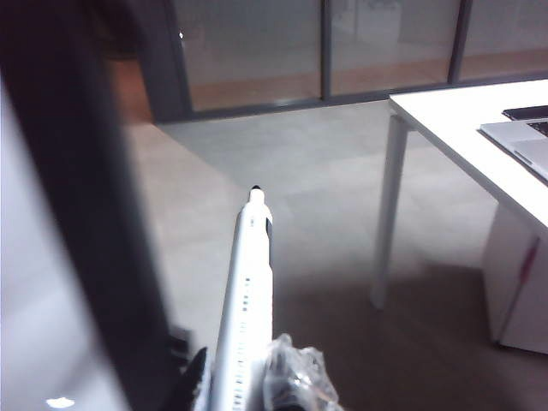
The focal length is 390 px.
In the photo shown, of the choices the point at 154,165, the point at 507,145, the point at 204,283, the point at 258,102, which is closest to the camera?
the point at 507,145

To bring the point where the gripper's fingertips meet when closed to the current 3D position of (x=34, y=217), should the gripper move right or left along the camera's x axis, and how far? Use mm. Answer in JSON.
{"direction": "left", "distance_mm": 99}

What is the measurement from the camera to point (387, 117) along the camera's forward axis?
9.513 ft

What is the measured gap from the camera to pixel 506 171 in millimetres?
699

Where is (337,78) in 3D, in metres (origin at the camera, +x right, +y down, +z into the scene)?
(0.438, -0.937, 2.902)

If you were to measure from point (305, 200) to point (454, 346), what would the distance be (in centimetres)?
97.0

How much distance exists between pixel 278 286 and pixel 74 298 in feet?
4.504

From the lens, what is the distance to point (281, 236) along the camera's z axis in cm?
178.0

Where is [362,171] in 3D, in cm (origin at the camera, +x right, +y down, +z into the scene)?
(47.8, -18.6, 222.4)

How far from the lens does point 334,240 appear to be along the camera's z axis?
68.80 inches

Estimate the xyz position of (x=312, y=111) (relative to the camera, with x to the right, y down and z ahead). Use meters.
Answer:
(0.264, -0.719, 3.024)

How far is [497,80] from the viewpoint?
3164mm

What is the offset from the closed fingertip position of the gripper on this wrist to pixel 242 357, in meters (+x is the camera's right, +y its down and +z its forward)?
(0.000, 0.003, 0.005)

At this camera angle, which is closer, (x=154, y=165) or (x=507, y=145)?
(x=507, y=145)

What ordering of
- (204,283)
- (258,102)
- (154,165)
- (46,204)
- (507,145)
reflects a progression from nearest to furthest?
(46,204) → (507,145) → (204,283) → (154,165) → (258,102)

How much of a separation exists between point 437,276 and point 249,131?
5.451 ft

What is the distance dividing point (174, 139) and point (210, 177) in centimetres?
64.7

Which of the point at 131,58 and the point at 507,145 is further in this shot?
the point at 131,58

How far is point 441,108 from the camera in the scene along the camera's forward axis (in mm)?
966

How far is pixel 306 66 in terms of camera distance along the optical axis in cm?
278.9

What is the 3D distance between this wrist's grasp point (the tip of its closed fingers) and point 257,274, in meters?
0.036

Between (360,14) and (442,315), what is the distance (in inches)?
83.57

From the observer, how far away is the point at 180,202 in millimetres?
2037

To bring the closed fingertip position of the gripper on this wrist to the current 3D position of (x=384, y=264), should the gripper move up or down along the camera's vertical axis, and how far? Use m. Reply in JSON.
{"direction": "down", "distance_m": 0.166}

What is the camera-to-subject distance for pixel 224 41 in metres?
2.555

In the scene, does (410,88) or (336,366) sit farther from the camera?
(410,88)

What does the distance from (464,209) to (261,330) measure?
2018mm
